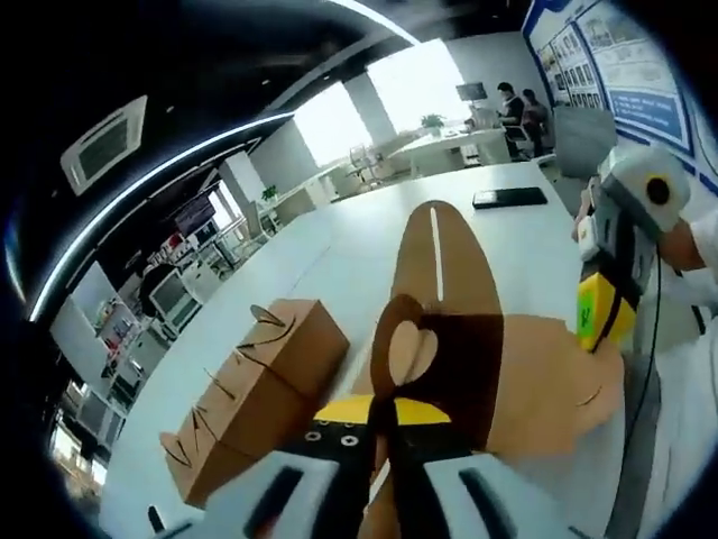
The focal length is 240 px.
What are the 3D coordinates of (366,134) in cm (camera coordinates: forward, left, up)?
(377.7, 19.2, 290.3)

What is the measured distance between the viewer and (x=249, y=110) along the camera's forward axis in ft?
9.502

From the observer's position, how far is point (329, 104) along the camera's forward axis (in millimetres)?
3516

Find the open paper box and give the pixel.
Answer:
(495,382)

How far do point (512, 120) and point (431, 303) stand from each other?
3157mm

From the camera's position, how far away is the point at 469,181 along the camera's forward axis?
2.004ft

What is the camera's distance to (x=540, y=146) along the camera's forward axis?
218.3 centimetres

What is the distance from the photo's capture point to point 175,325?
1708mm

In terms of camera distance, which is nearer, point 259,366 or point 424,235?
point 424,235

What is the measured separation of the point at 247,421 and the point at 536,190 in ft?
2.101

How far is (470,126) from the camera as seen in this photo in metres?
1.683

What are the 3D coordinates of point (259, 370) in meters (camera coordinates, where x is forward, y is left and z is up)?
(0.209, 0.118, -0.082)

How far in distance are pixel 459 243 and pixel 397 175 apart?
4.285m

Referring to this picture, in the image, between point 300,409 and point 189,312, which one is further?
point 189,312

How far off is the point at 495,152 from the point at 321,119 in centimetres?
363.9

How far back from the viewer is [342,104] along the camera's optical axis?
3474 millimetres

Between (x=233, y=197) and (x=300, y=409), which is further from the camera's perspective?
(x=233, y=197)

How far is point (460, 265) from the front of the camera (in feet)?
0.537

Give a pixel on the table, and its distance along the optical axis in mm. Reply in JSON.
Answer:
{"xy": [338, 264], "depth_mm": 518}
